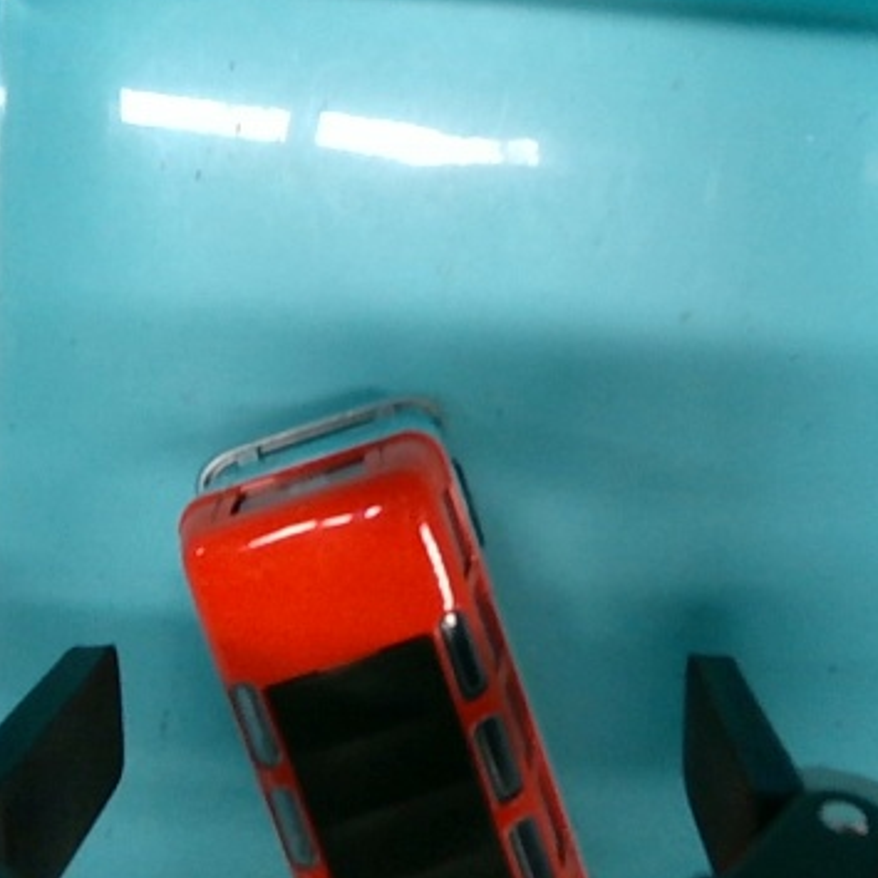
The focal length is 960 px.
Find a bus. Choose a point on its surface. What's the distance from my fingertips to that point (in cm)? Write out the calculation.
Where the fingertips would meet: at (411, 678), depth ≈ 16.4 cm
Bus: at (358, 601), depth ≈ 14.8 cm
Ahead = object depth - fingertip depth = 14.8 - 16.4 = -1.6 cm
Right of the fingertips ≈ -0.7 cm
Down from the fingertips ≈ -1.8 cm
Distance = √(ahead² + right² + down²) = √((-1.6)² + (-0.7)² + (-1.8)²) = 2.5 cm
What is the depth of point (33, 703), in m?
0.129
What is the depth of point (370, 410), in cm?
20.8
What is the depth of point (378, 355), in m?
0.209
